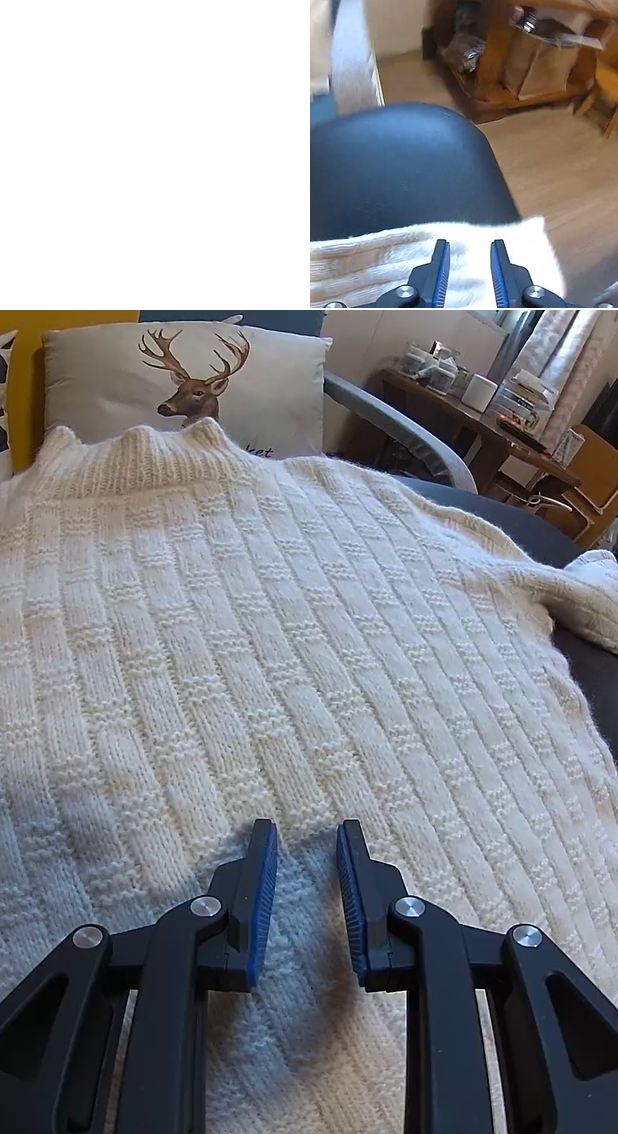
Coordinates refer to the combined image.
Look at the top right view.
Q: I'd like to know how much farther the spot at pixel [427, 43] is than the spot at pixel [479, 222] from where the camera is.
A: ~829 mm
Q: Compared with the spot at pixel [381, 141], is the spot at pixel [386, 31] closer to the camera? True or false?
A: false
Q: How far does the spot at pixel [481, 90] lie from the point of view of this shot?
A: ~762 mm
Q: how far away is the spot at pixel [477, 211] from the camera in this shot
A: ~202 mm
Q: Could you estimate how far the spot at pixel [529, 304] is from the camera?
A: ~67 mm
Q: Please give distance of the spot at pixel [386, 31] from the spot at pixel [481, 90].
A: ~566 mm
